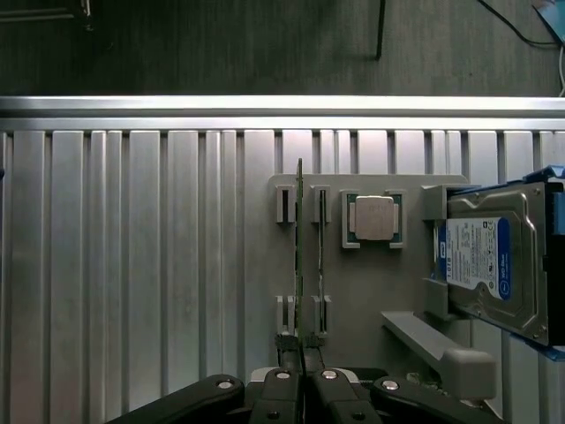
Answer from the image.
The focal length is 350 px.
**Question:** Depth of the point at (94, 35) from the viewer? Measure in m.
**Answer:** About 1.163 m from the camera.

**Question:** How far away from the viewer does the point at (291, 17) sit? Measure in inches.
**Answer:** That's 48.6 in.

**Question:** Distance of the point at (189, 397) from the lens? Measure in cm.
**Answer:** Somewhere near 9.1 cm.

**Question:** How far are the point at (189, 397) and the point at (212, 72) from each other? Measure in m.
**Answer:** approx 1.263 m

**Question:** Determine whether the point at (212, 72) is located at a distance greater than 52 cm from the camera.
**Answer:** Yep

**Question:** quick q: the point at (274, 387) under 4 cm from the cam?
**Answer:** Nope

